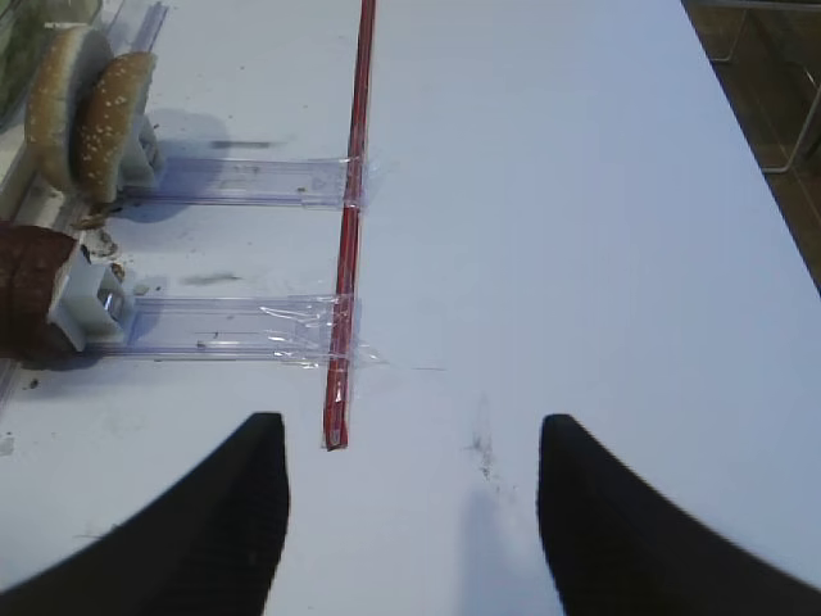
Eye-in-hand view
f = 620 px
Report the depth value at the red strip at (349,231). Use m. A rough figure will do. Reply in plain English. Maybe 0.35 m.
Relative to where the hand is now, is the red strip at (349,231) left or right? Reply in plain English. The red strip at (349,231)? left.
